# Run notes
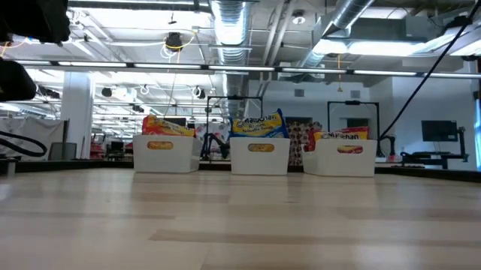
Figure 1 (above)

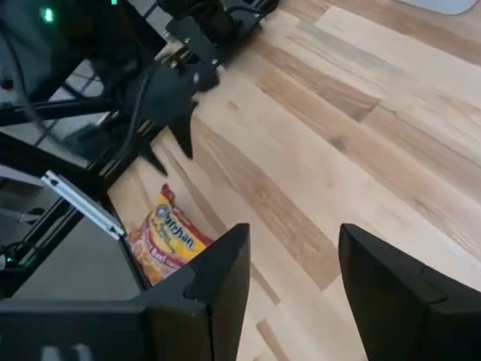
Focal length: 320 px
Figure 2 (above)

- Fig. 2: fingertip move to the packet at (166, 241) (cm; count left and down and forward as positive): +14.5, +16.9, +28.0
